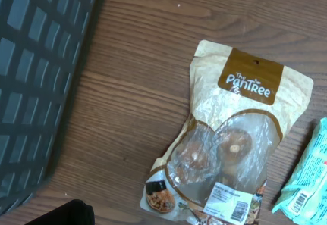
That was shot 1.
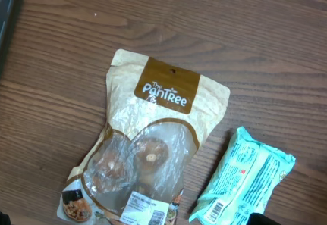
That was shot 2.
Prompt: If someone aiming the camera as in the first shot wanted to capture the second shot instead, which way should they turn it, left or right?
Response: right

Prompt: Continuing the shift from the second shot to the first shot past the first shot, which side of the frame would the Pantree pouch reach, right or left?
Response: right

